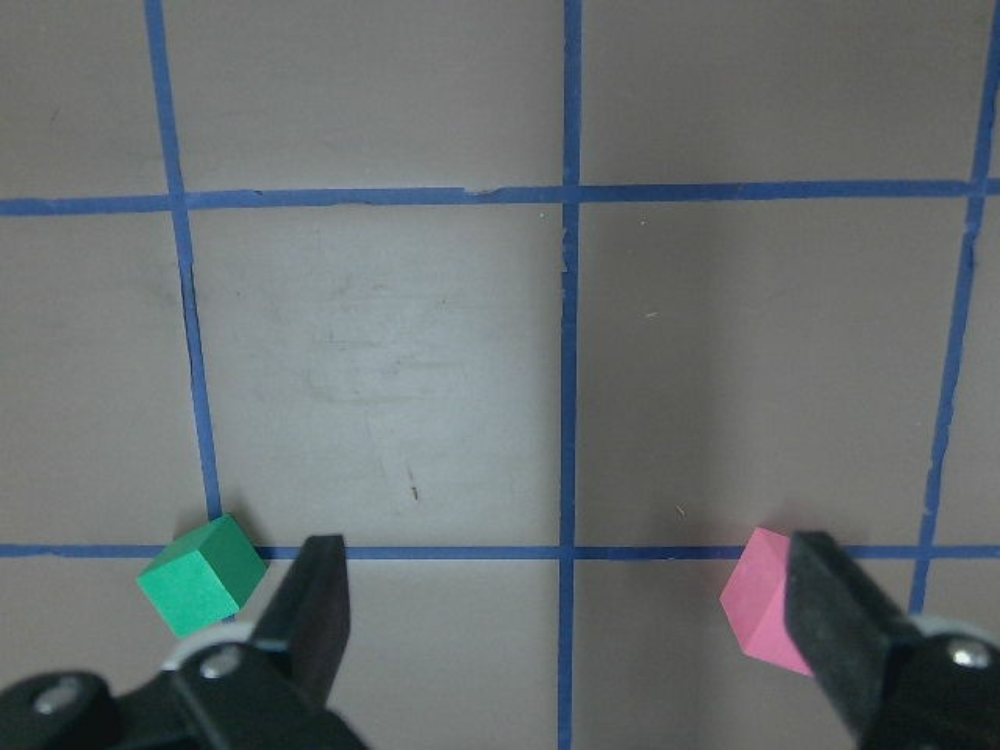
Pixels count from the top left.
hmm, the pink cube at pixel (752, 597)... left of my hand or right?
right
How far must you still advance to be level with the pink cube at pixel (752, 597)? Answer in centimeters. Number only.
27.2
